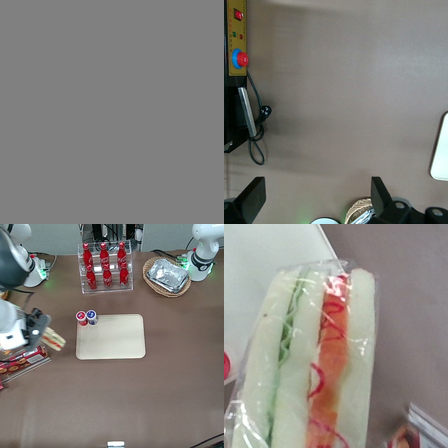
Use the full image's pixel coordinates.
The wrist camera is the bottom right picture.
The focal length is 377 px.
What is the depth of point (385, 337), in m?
0.487
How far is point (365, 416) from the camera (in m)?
0.140
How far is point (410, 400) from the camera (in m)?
0.492
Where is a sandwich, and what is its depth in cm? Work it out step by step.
Position in the image: (301, 420)
Edge pixels: (225, 417), (367, 429)
Apparent size = √((367 - 225)² + (429 - 417)²) = 143 px
Actual size ≈ 5.3 cm
Depth = focal length × actual size / apparent size = 377 × 5.3 / 143 = 14.0 cm
